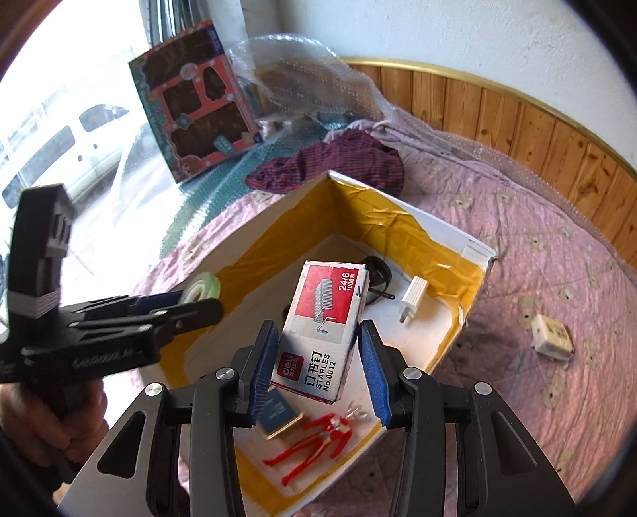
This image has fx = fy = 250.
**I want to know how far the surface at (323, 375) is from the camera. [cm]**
Looks like 10.1 cm.

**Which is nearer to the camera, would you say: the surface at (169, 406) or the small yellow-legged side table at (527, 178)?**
I can't find the small yellow-legged side table in this picture.

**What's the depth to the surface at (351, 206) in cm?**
Close to 31.0 cm.

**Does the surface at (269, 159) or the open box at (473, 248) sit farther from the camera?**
The surface at (269, 159) is further.

